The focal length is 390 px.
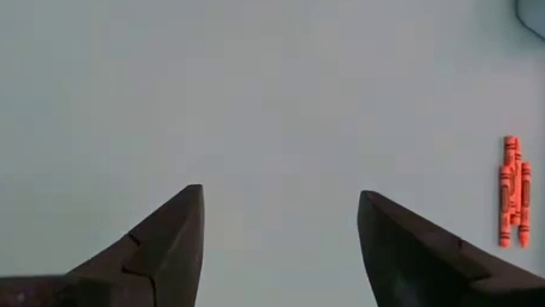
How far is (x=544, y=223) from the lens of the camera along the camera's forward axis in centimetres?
44.9

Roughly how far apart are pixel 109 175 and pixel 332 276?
0.598 feet

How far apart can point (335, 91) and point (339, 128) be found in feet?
0.101

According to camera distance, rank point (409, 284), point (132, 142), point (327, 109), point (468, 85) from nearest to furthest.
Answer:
point (409, 284)
point (132, 142)
point (327, 109)
point (468, 85)

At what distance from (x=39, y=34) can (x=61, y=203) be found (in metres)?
0.100

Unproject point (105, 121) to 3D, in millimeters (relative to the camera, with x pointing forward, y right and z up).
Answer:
(232, -103, 20)

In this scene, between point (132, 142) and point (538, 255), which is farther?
point (538, 255)

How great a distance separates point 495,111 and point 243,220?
1.029ft

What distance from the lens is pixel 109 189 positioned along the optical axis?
23.0 cm

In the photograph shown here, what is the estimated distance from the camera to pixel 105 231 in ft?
0.746

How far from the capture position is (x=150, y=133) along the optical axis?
0.245m

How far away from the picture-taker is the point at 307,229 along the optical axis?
297mm

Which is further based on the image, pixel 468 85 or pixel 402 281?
pixel 468 85

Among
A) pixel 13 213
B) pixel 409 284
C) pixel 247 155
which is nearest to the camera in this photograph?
pixel 409 284

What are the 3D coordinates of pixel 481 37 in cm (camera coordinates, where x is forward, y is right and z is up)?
(42.5, 22.4, 12.5)

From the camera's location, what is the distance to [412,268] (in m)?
0.080

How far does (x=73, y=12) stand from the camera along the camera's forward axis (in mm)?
227

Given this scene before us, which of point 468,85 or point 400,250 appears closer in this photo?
point 400,250

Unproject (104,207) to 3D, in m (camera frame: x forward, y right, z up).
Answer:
(0.228, -0.101, -0.032)

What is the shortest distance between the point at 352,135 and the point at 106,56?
0.198 m

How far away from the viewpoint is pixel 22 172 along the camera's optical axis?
0.208 meters

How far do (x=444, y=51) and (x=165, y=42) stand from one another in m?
0.281

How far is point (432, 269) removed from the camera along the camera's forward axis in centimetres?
7.3
